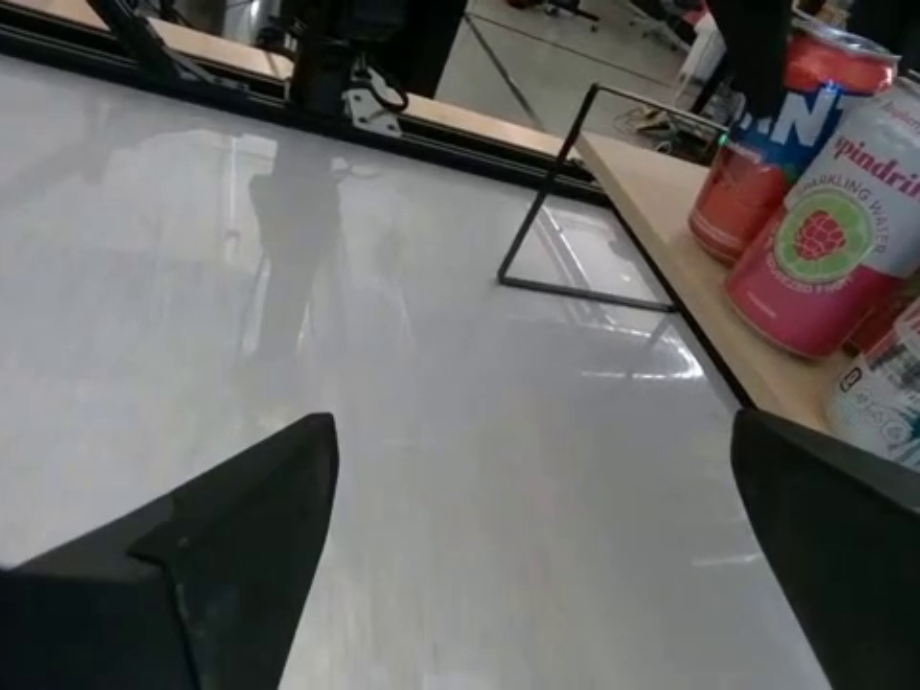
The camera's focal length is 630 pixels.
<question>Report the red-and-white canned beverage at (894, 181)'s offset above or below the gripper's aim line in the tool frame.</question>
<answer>29 mm up</answer>
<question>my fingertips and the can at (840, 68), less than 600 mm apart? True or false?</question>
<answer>true</answer>
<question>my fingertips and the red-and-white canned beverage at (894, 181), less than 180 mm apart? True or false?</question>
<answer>false</answer>
